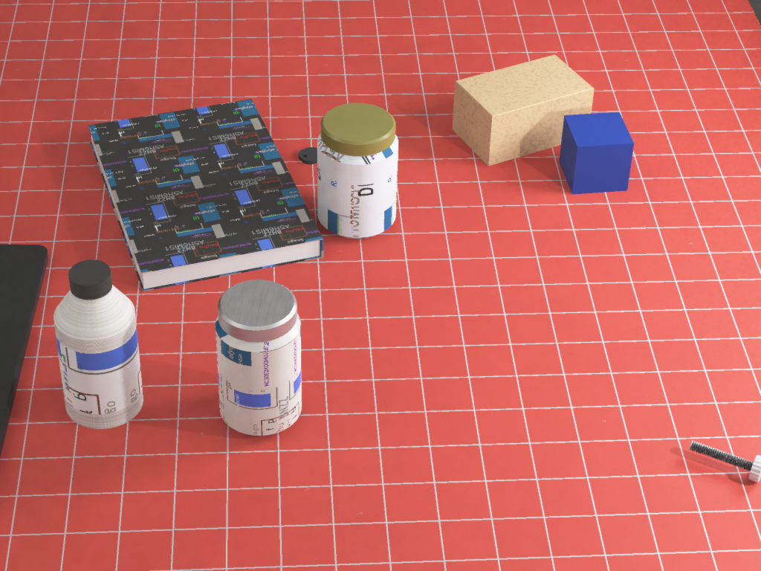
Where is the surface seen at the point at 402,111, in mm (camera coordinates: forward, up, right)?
(1567, 167, 21)

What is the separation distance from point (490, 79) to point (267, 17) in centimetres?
30.3

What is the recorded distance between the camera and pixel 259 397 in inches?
46.63

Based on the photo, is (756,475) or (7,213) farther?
(7,213)

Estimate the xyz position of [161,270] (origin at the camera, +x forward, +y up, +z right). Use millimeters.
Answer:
(1341, 13, -180)

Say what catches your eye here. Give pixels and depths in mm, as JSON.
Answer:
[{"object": "jar", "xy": [258, 357], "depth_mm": 1161}, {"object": "box", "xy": [518, 108], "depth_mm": 1475}]

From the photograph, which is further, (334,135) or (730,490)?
(334,135)

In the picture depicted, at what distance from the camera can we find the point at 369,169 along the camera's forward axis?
4.452ft

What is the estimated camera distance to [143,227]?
1.380 metres

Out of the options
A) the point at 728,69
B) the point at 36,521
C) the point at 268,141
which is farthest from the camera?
the point at 728,69

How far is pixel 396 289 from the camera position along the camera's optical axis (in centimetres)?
135.6

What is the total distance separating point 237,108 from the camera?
1.528 metres

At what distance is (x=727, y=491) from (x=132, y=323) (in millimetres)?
449

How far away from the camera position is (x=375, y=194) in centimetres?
137.6

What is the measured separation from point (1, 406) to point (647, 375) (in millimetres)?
497

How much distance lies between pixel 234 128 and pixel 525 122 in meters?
0.267

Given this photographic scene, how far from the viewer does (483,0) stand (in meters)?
1.740

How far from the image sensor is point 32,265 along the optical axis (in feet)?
4.430
